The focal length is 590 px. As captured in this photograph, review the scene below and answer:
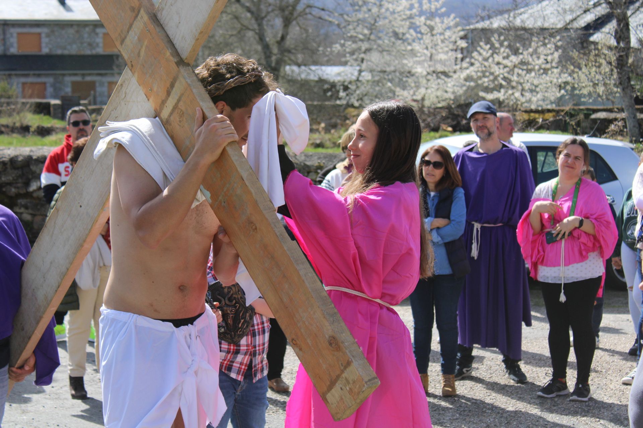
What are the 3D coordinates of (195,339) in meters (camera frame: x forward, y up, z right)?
(2.03, -0.43, -0.43)

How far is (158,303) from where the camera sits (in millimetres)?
1966

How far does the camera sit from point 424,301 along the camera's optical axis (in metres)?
4.69

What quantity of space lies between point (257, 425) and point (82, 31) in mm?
44934

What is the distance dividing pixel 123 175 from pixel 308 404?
1.05 m

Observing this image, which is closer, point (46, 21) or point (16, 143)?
point (16, 143)

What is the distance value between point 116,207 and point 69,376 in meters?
3.00

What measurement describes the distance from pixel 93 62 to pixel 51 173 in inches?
1599

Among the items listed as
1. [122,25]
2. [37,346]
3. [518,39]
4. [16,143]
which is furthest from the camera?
[518,39]

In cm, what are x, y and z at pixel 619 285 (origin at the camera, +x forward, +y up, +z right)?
(807, -97, 406)

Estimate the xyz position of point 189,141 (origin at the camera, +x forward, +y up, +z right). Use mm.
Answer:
(1706, 209, -379)

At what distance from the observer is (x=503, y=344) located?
4.92m

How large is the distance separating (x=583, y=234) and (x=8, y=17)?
154ft

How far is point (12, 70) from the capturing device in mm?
42562

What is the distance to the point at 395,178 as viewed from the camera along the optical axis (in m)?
2.23

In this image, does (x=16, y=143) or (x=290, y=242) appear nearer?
(x=290, y=242)

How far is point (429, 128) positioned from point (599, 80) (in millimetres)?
4930

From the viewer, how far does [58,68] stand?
42406 mm

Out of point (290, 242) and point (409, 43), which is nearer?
point (290, 242)

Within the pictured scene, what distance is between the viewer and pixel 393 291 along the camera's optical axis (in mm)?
2203

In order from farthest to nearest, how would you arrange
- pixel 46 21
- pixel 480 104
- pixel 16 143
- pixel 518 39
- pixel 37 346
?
pixel 46 21 → pixel 518 39 → pixel 16 143 → pixel 480 104 → pixel 37 346

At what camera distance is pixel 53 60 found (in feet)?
139

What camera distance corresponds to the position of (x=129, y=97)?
1.91 metres
